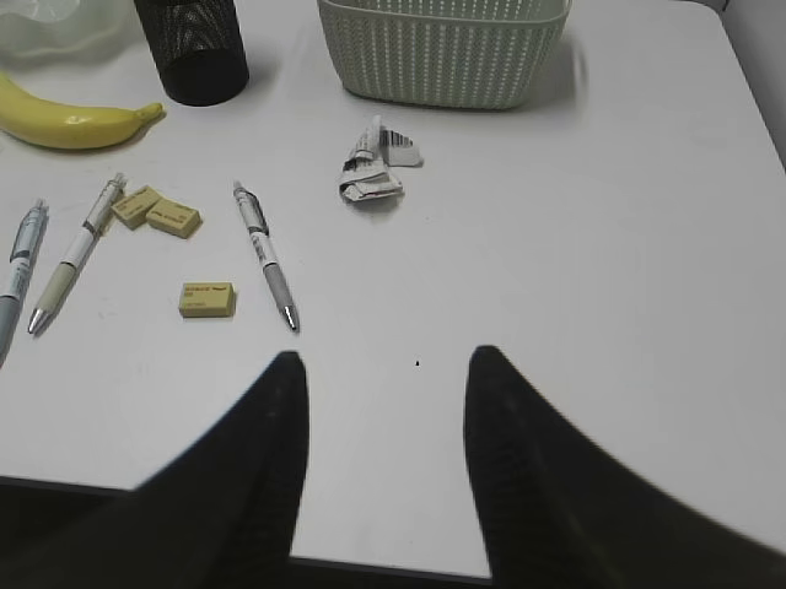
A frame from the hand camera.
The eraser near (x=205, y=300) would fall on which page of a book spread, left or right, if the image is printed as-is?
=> left
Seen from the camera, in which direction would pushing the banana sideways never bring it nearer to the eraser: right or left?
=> left
